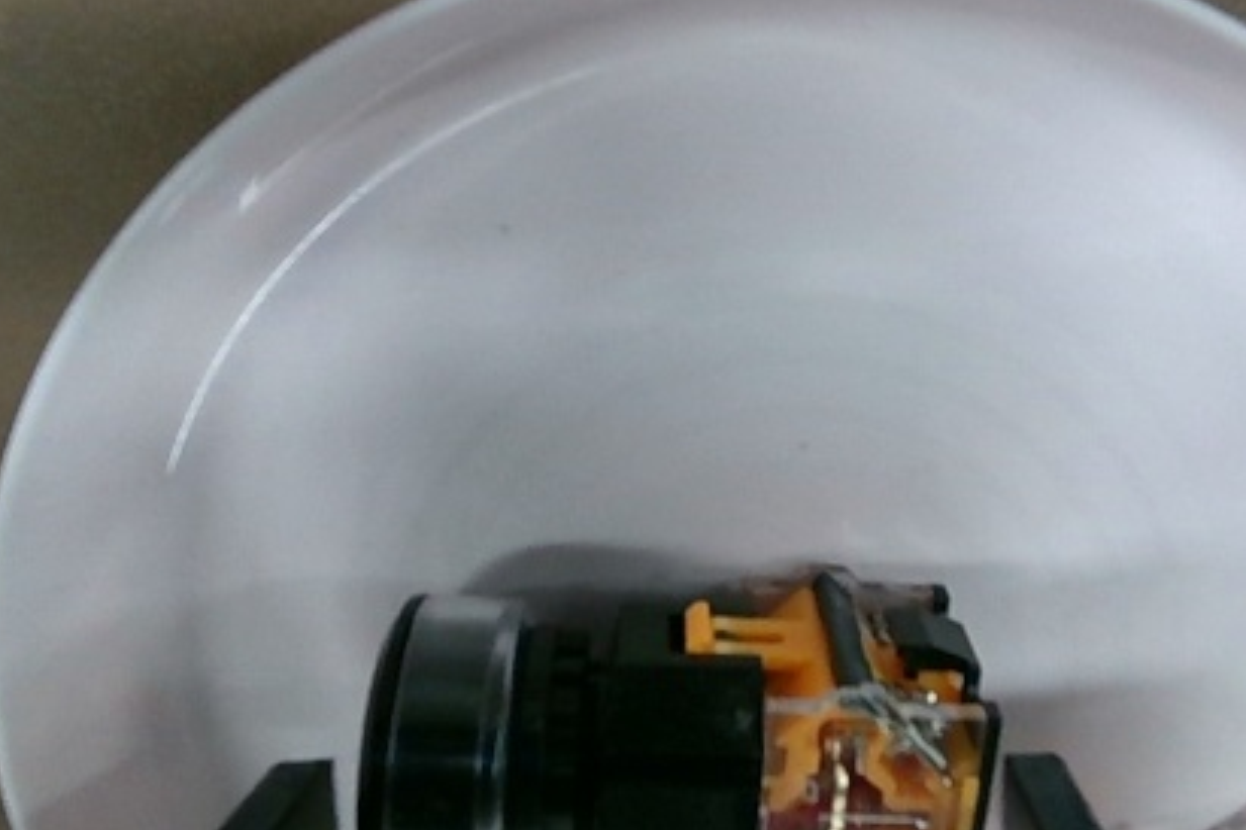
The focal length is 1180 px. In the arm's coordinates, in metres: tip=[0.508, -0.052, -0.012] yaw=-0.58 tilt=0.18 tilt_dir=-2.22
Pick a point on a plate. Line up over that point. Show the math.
Plate: pixel (683, 258)
Spot straight below the gripper: (669, 782)
Gap right in the picture ≈ 0.004 m
Gap up in the picture ≈ 0.077 m
Picture right, in the arm's axes = (cos(yaw), sin(yaw)) = (cos(-0.58), sin(-0.58)) = (0.836, -0.548)
Picture up, in the arm's axes = (-sin(yaw), cos(yaw)) = (0.548, 0.836)
Move = gap right * picture right + gap up * picture up = 0.004 * (0.836, -0.548) + 0.077 * (0.548, 0.836) = (0.046, 0.062) m
Target = tip + move = (0.508, -0.052) + (0.046, 0.062) = (0.554, 0.010) m
Distance to move = sqrt(0.046^2 + 0.062^2) = 0.077 m
Lined up to begin with (within 0.02 m)? 0.077 >= 0.02, so no
